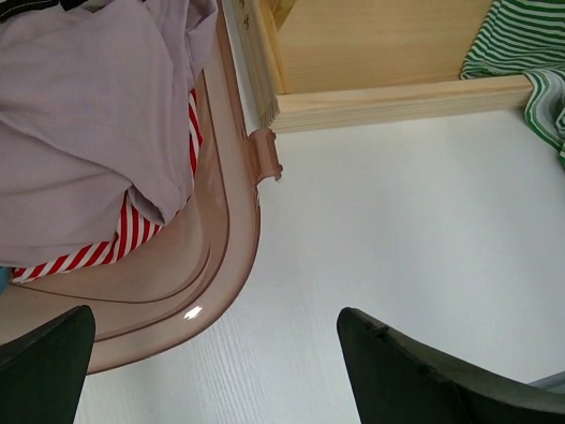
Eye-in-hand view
The distance from the fingertips to the mauve garment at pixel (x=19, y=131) is 7.7 in.
The lateral offset of the striped cloth at pixel (x=135, y=230) from the gripper fingertips is 2.8 in left.
Along where the gripper points, the separation between its tips and the striped cloth at pixel (x=135, y=230) is 6.1 in.
